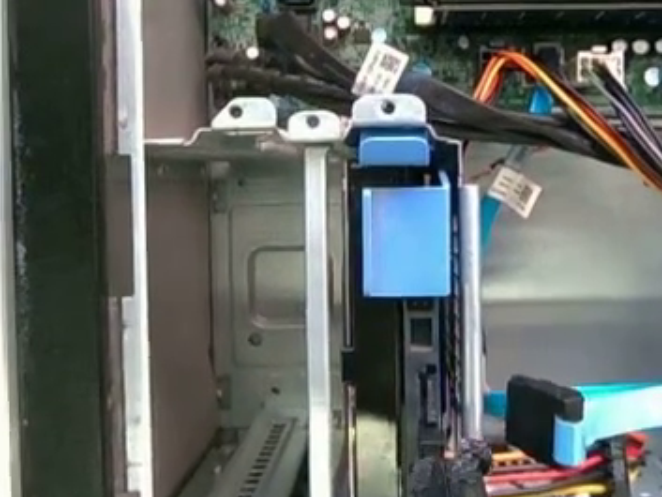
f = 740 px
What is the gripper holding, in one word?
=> Nothing
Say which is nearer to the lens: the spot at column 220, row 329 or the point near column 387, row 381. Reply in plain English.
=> The point near column 387, row 381 is closer to the camera.
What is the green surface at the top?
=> It is a circuit board.
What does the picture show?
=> It shows the inside of a computer case, with metal brackets, blue plastic parts, cables and part of a green circuit board.
